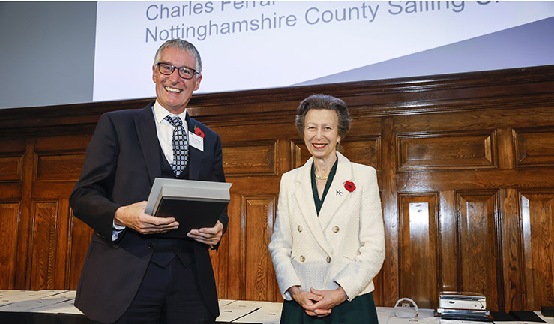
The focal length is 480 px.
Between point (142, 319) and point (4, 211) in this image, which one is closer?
point (142, 319)

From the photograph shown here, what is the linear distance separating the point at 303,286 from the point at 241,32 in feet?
8.95

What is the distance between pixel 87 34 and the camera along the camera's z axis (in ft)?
15.7

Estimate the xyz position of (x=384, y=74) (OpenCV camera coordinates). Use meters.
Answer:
(0.86, -0.70, 3.83)

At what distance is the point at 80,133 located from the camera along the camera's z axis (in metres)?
4.60

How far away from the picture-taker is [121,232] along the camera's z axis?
155 cm

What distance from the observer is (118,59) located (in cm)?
431

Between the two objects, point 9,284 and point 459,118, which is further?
point 9,284

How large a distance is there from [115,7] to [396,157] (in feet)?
9.43

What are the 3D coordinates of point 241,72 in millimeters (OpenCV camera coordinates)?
(-303, -755, 4008)

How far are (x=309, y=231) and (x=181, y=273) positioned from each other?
56 cm

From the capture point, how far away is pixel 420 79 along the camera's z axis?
12.0 ft

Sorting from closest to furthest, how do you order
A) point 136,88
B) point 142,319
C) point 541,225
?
point 142,319 → point 541,225 → point 136,88

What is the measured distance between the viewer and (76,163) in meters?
4.59

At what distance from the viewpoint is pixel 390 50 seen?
373cm

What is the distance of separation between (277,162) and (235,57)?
37.7 inches

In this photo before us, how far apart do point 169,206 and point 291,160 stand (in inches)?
104

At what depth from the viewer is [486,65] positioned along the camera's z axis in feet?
11.8

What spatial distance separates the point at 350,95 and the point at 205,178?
2375 mm

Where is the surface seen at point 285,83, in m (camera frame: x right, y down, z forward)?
(0.07, -0.64, 3.90)

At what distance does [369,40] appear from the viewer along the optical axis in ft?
12.3

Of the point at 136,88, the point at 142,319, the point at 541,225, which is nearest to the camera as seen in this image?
the point at 142,319

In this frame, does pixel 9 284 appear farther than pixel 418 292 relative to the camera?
Yes
